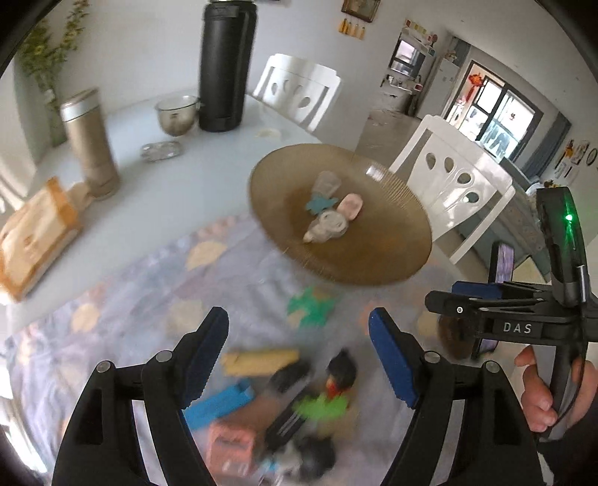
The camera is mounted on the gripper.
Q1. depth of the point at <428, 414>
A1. 4.6 cm.

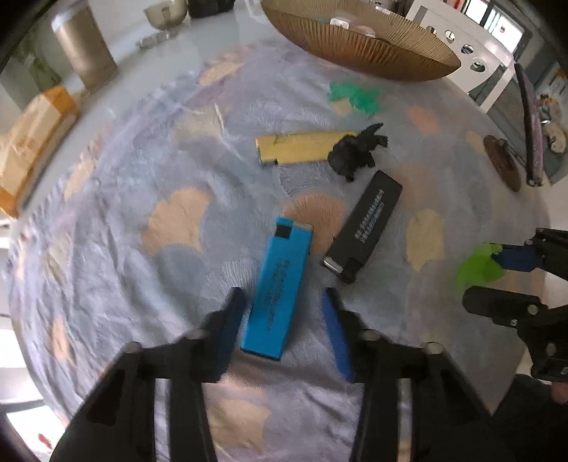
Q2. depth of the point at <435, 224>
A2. 14.2 cm.

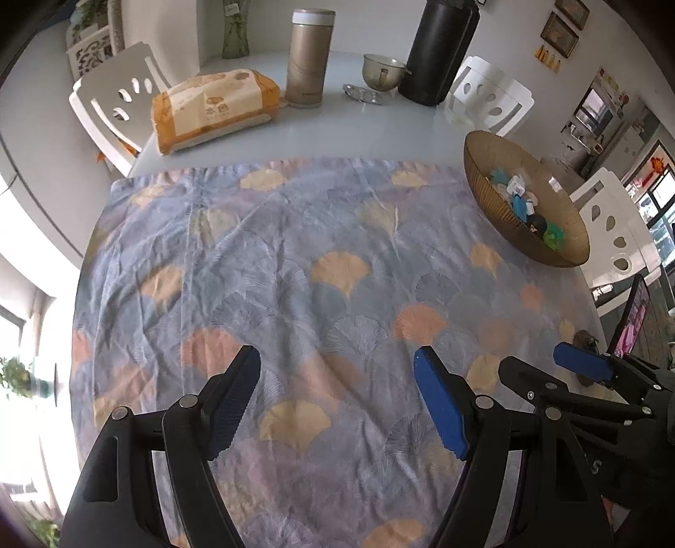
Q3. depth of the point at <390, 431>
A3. 18.5 cm.

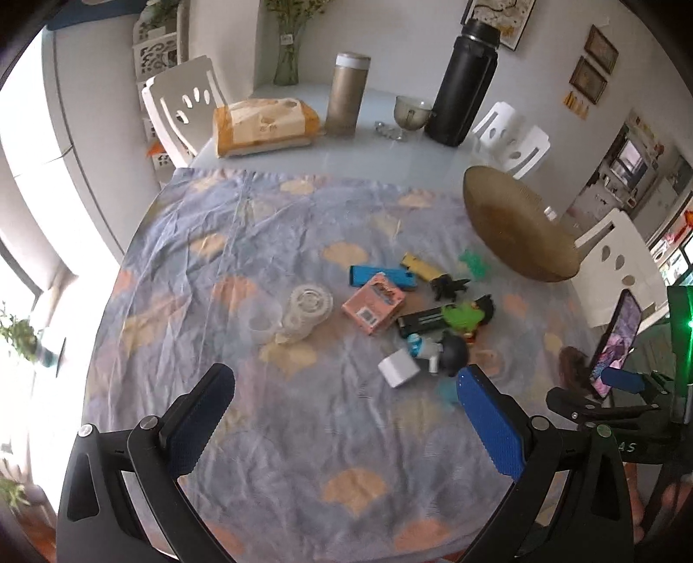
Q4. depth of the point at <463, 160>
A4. 58.6 cm.

